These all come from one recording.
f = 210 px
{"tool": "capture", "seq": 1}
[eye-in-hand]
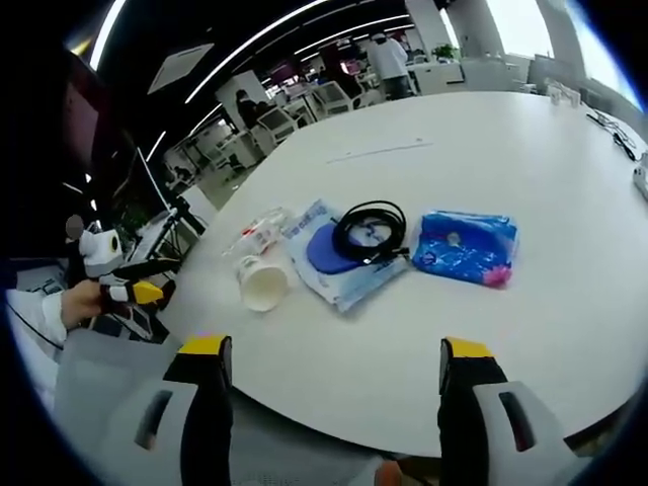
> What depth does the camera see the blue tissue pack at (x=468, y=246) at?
22.3 cm
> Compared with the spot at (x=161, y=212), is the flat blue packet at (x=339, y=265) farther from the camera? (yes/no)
No
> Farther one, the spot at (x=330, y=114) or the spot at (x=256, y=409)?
The spot at (x=330, y=114)
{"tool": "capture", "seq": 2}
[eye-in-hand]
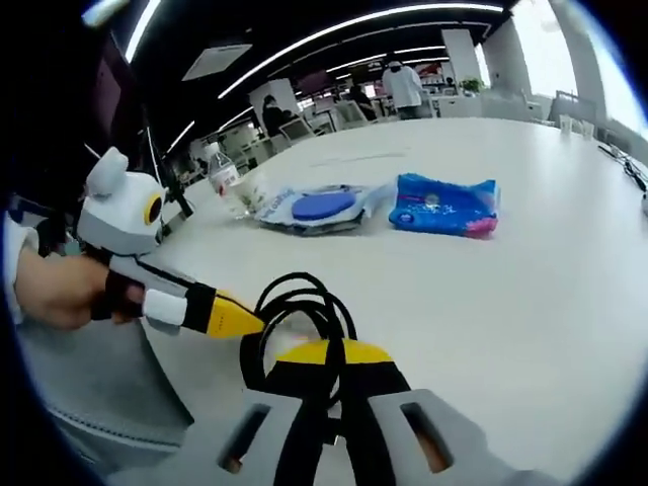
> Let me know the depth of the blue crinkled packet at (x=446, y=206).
23.0 cm
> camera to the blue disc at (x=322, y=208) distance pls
31.3 cm
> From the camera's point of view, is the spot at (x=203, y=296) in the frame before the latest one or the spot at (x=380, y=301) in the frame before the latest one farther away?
The spot at (x=203, y=296) in the frame before the latest one
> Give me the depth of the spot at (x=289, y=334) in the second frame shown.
17.1 cm
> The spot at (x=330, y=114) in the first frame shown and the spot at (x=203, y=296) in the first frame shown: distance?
294.5 cm
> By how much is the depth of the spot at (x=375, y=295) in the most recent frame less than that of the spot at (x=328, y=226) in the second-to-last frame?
18.1 cm
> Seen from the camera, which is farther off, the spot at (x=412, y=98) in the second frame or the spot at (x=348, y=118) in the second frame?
The spot at (x=348, y=118) in the second frame
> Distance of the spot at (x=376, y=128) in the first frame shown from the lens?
63.6 cm
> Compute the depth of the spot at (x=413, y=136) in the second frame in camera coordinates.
57.3 cm
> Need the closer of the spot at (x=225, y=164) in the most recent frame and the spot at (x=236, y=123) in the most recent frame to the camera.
The spot at (x=225, y=164) in the most recent frame
